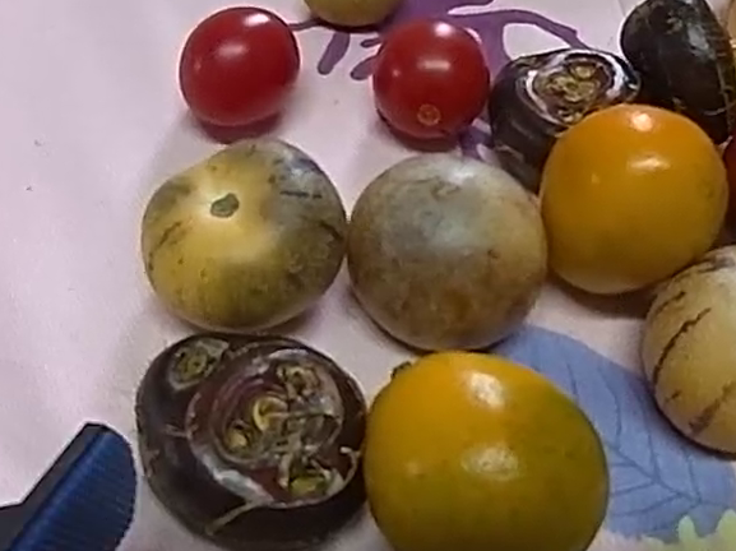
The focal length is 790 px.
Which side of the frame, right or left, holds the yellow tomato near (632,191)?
Right
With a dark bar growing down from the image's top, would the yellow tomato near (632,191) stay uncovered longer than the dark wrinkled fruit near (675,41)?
Yes
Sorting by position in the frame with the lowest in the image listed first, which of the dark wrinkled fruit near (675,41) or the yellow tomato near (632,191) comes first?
The yellow tomato
